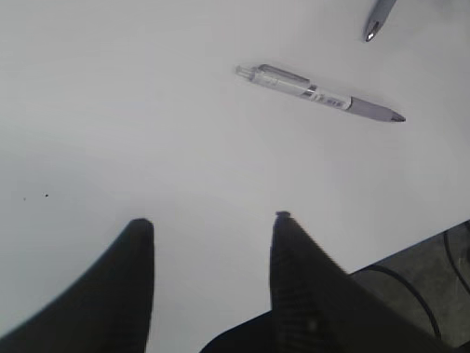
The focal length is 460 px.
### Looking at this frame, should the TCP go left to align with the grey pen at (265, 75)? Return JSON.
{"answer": false}

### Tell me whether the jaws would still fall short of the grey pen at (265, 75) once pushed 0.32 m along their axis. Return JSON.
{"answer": false}

